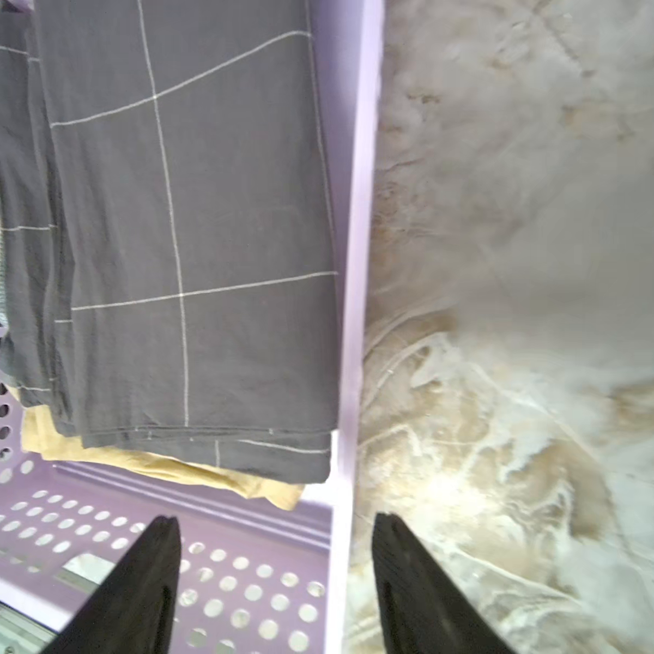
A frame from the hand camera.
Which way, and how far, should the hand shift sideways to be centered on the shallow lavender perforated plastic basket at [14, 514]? 17.2 centimetres to the left
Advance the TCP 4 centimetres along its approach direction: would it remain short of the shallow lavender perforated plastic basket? yep
